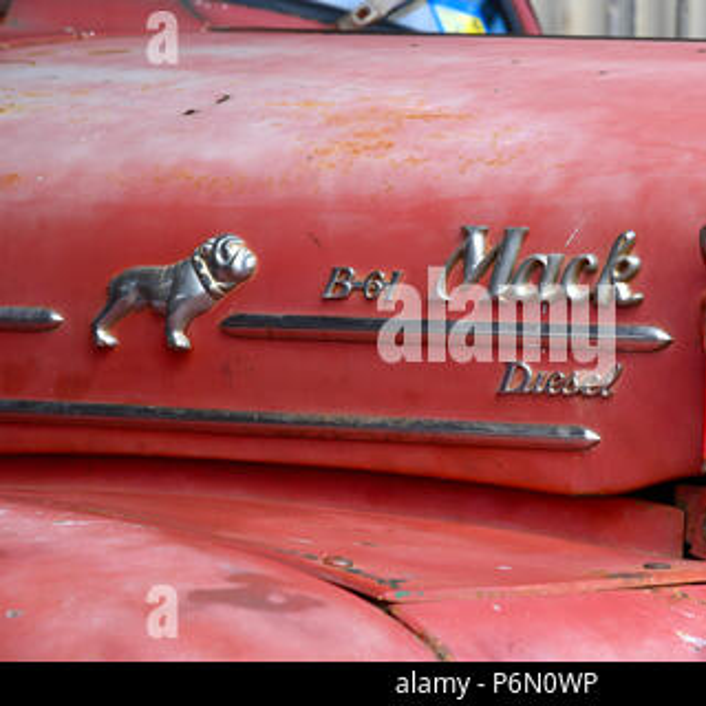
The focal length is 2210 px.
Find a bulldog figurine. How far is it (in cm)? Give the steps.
Pixel: (177, 290)
Edges: (93, 329), (254, 254)
Apparent size = sqrt((254 - 93)^2 + (329 - 254)^2) = 178 px
Physical size: about 14.0 cm
Distance from the camera = focal length * physical size / apparent size = 2210 * 14.0 / 178 = 173.8 cm
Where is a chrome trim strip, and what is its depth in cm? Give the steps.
Pixel: (376, 323)
Edges: (221, 323), (671, 340)
Apparent size = sqrt((671 - 221)^2 + (340 - 323)^2) = 450 px
Physical size: about 35.0 cm
Distance from the camera = focal length * physical size / apparent size = 2210 * 35.0 / 450 = 171.9 cm
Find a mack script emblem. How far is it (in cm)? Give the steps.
Pixel: (515, 272)
Edges: (329, 276), (640, 268)
Apparent size = sqrt((640 - 329)^2 + (276 - 268)^2) = 311 px
Physical size: about 23.6 cm
Distance from the camera = focal length * physical size / apparent size = 2210 * 23.6 / 311 = 167.7 cm
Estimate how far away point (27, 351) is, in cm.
179.0
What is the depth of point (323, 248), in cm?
173.3
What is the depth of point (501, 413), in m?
1.681
